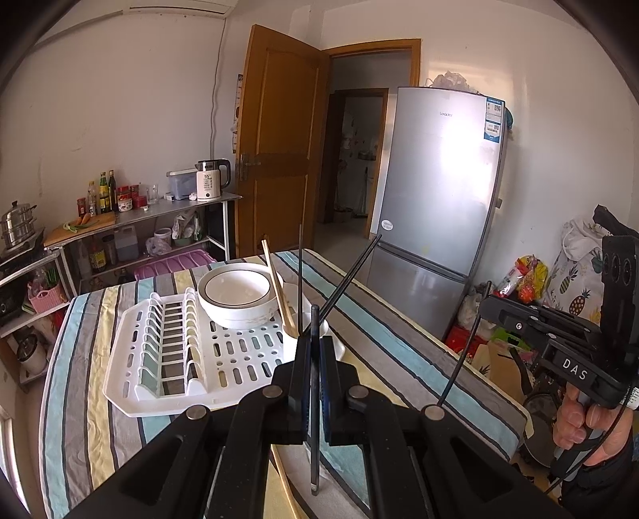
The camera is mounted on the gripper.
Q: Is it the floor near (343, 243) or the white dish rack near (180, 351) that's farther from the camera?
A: The floor is more distant.
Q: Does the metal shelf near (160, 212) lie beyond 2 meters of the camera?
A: no
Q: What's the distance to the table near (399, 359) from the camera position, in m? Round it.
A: Maybe 0.40 meters.
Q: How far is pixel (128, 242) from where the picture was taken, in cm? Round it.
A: 119 centimeters or so.
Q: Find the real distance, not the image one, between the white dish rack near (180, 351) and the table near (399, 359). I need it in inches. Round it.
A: It comes to 15 inches.
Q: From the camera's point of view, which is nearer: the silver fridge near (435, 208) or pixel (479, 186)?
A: The nearer one is pixel (479, 186).
